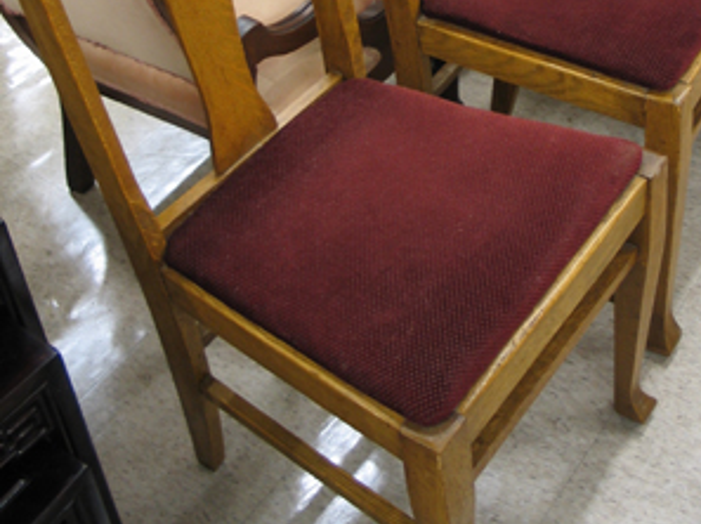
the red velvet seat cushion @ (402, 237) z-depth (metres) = 1.41
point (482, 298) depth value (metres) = 1.36
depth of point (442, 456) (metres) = 1.30
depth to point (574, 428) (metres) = 1.70
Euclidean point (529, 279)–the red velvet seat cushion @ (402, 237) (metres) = 0.12
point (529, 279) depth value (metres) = 1.38
